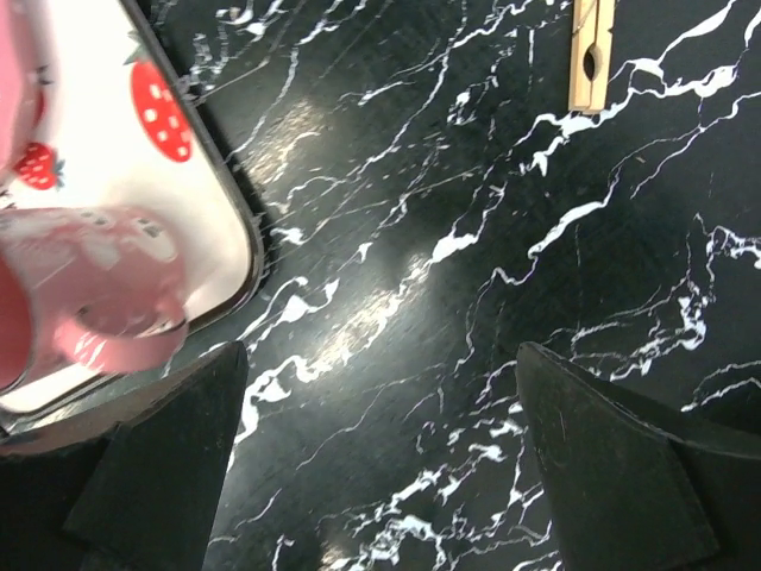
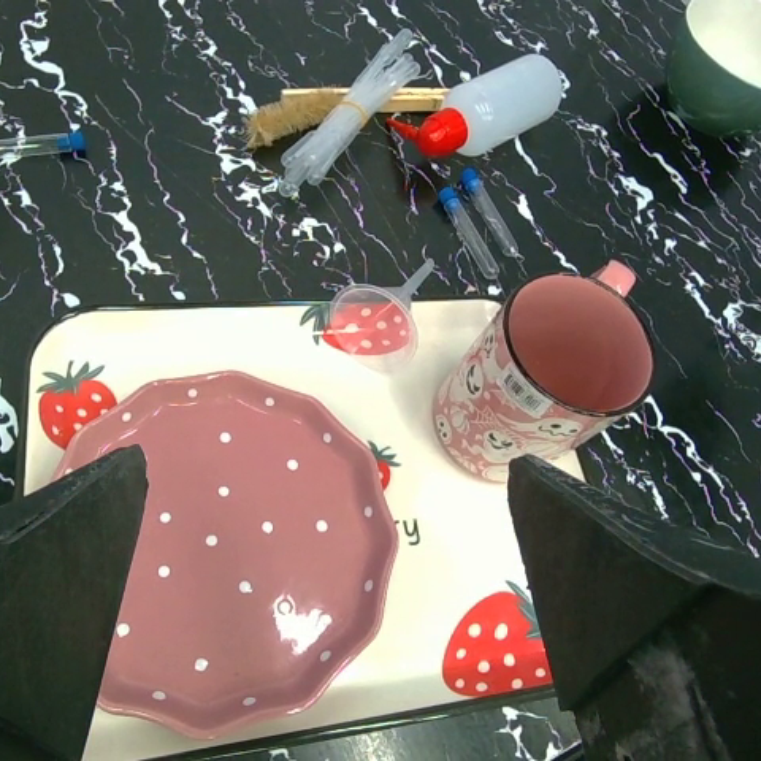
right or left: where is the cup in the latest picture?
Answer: Right
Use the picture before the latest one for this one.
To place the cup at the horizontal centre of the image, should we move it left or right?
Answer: Right
